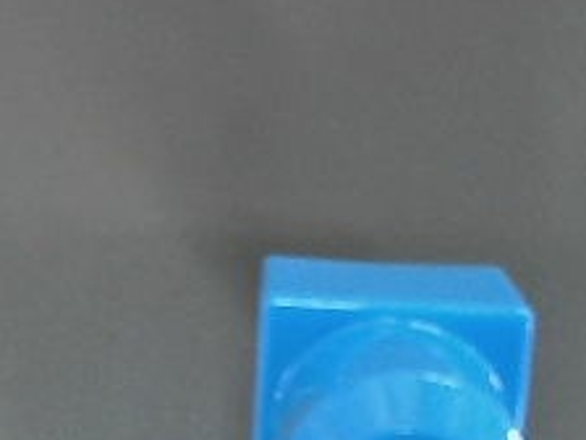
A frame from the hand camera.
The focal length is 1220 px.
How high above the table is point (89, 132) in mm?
Its height is 0 mm.

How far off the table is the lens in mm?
The camera is at 163 mm.

